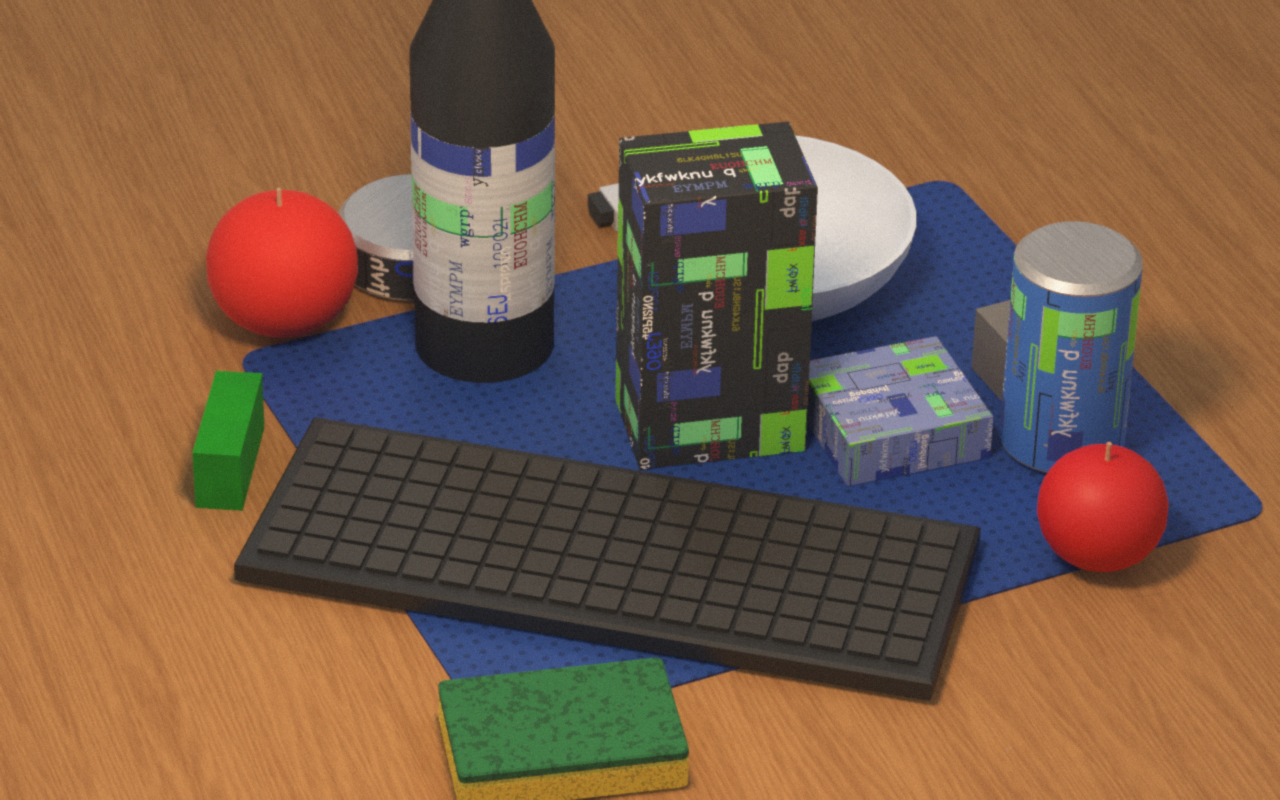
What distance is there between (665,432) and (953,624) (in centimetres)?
19.7

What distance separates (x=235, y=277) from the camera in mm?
2254

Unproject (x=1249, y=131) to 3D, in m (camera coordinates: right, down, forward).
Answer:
(0.361, -0.159, 2.487)

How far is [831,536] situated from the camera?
213.3 centimetres

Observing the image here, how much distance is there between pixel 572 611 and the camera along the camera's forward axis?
208.5 cm

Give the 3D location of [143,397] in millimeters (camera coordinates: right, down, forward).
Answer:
(-266, -1, 2253)

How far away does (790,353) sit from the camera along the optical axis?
217.9cm

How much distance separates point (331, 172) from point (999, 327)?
1.402ft

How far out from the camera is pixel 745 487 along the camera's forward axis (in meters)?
2.193

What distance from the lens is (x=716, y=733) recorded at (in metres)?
2.036

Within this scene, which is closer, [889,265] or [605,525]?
[605,525]

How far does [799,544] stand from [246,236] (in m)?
0.356

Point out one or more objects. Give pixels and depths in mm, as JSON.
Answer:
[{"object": "can", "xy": [1069, 342], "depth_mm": 2151}, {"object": "box", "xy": [896, 411], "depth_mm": 2202}]

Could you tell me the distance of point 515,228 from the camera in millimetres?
2212

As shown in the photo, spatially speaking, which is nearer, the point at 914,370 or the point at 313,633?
the point at 313,633

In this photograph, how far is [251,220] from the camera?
2258 millimetres

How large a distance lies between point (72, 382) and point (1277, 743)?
679mm

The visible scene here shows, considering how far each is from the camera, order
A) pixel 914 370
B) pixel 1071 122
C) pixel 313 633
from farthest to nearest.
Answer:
pixel 1071 122, pixel 914 370, pixel 313 633
